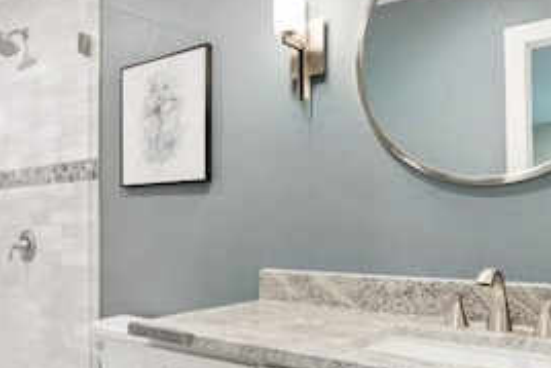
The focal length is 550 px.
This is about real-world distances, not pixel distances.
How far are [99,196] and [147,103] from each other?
0.50 m

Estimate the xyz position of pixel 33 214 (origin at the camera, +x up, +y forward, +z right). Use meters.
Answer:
(-0.16, 2.67, -1.21)

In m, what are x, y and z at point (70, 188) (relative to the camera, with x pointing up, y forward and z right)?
(-0.03, 2.54, -0.96)

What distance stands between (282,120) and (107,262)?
1.09 meters

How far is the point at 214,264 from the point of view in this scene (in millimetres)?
2009

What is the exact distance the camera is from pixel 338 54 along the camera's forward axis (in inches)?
69.4

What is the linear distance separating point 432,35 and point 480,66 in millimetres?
170

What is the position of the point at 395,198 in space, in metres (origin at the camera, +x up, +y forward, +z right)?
(-0.05, 1.61, 0.35)

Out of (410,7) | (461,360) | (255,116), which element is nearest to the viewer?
(461,360)

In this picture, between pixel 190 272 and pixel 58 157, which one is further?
pixel 58 157

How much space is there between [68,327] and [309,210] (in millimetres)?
1422

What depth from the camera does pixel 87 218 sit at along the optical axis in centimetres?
247

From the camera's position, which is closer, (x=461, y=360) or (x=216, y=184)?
(x=461, y=360)

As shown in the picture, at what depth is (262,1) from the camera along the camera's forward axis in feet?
6.50

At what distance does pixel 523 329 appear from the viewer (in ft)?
4.29

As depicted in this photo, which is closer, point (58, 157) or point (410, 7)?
point (410, 7)

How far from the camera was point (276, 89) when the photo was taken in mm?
1897

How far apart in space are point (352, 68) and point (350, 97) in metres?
0.09

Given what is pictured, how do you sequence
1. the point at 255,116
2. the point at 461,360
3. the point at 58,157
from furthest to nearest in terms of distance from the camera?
the point at 58,157 → the point at 255,116 → the point at 461,360

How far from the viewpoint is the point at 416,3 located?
1616 mm

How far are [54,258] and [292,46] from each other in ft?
5.20

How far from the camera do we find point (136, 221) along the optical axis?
90.4 inches

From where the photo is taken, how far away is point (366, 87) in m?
1.68
